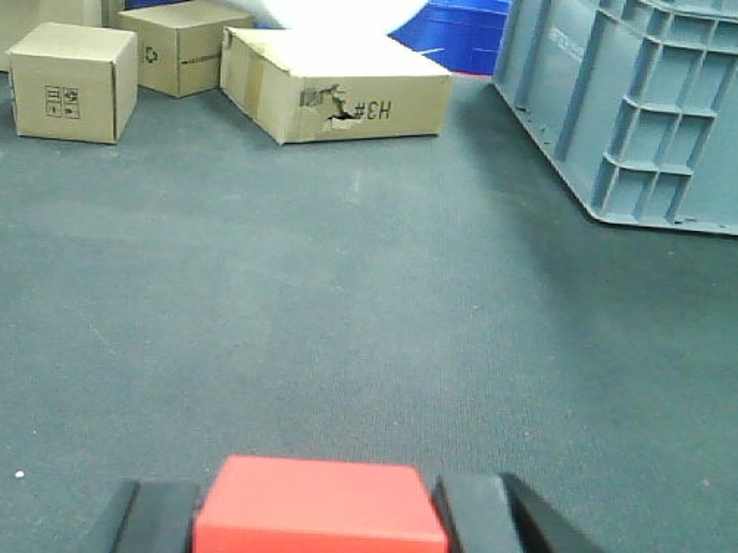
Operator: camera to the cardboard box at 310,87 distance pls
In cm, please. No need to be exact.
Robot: Roughly 88 cm.
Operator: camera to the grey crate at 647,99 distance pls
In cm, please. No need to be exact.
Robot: Roughly 72 cm.
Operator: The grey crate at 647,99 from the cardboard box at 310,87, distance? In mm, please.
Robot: Roughly 371 mm.
